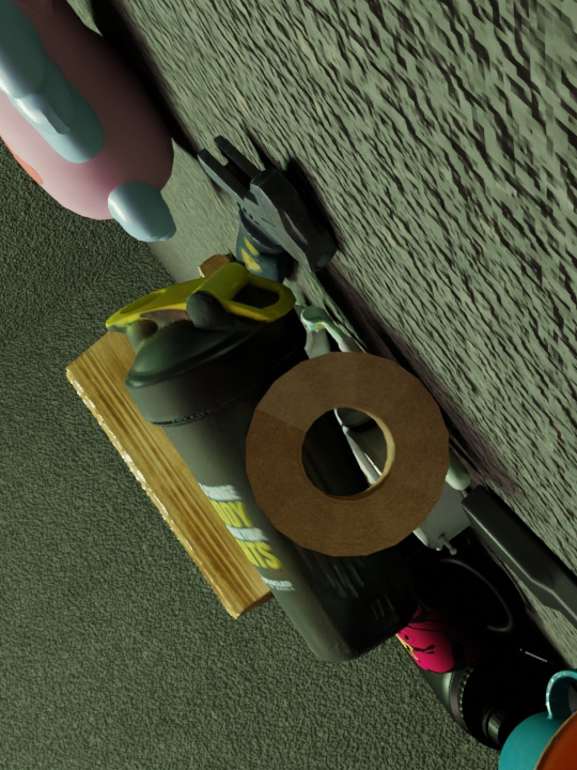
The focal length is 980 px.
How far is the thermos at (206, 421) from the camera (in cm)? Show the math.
Opposite edges: (183, 282), (343, 661)
Actual size across the line of sight ≈ 22.2 cm
Size in pixels = sqrt((343 - 183)^2 + (661 - 282)^2) = 411 px
Depth = focal length * actual size / size in pixels = 980 * 22.2 / 411 = 52.9 cm
